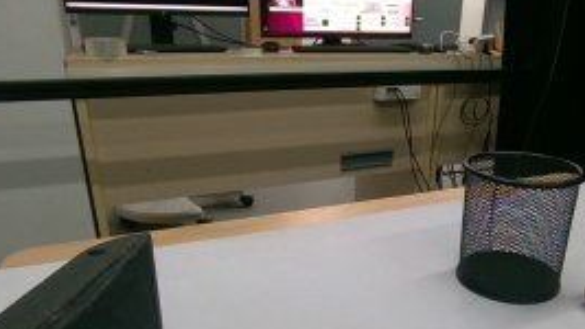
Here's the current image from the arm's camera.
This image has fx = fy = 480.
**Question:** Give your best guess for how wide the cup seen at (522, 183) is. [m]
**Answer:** Approx. 0.074 meters

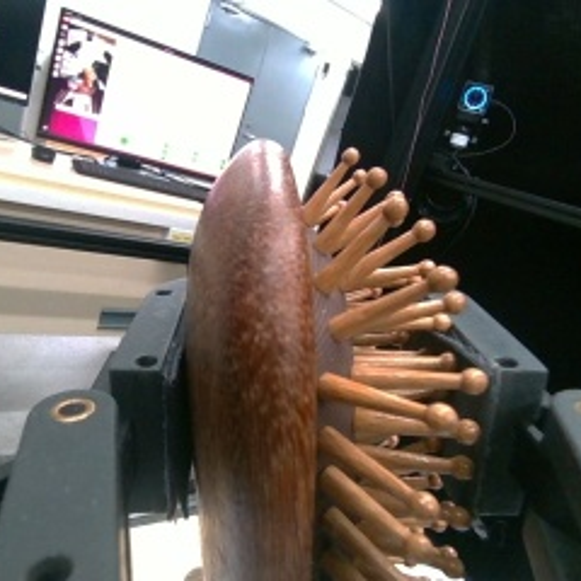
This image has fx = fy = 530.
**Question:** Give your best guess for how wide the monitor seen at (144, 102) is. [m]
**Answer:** Approx. 0.344 meters

